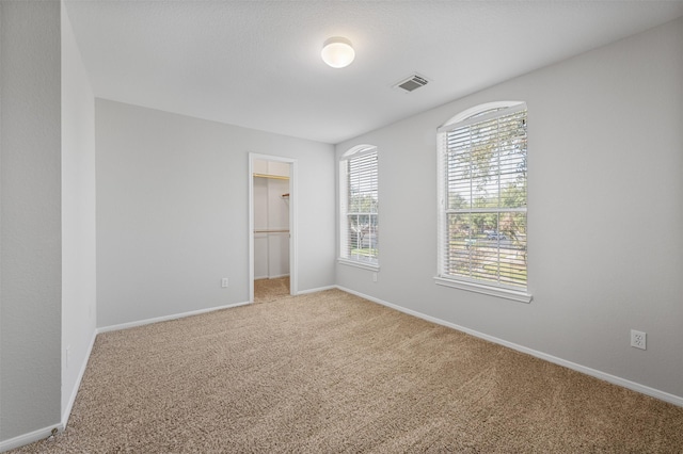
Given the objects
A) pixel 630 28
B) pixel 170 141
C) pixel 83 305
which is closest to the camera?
pixel 630 28

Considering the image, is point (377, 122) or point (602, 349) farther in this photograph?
point (377, 122)

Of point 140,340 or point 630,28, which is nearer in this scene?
point 630,28

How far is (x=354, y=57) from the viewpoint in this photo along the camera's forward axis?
230cm

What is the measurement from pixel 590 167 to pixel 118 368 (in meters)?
4.12

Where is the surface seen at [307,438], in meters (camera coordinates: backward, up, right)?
(-1.61, -1.18, -0.19)

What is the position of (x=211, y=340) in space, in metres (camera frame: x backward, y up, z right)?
(-2.94, -1.16, -1.32)

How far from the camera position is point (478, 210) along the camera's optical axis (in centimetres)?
299

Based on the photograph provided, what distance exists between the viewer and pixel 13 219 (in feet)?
5.07

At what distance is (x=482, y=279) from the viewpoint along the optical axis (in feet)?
9.84

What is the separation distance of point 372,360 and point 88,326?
2573 mm

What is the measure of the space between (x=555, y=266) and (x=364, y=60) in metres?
2.36

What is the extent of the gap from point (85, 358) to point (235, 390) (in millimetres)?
1459

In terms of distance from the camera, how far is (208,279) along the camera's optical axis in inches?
150

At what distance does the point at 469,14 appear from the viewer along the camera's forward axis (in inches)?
72.8

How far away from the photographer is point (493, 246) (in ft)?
9.53

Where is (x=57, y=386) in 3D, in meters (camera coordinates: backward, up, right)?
(-1.66, -0.92, -1.63)

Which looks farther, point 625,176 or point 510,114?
point 510,114

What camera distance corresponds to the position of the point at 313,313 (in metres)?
3.73

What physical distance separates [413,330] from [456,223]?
1.29 meters

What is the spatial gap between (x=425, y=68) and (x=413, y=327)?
262 centimetres

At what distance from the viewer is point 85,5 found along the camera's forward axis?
178 cm

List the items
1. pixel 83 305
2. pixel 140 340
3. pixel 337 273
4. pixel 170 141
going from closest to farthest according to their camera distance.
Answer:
pixel 83 305 → pixel 140 340 → pixel 170 141 → pixel 337 273
